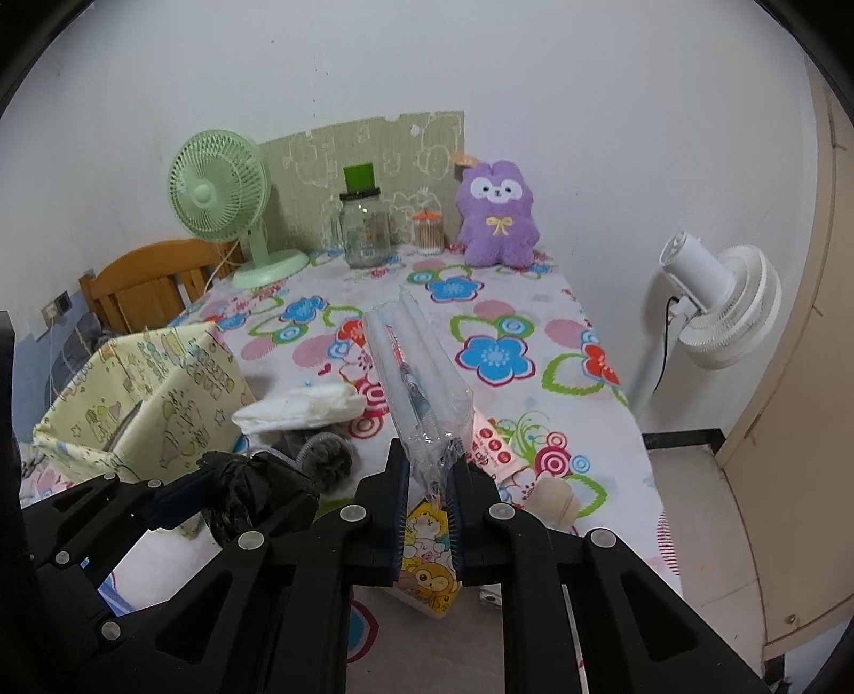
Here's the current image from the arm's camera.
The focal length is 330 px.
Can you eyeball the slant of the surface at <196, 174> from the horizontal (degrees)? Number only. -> 83
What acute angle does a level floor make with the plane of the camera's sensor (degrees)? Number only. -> 56
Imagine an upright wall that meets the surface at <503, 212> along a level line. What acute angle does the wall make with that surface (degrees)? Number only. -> 36
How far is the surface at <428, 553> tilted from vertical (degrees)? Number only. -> 82
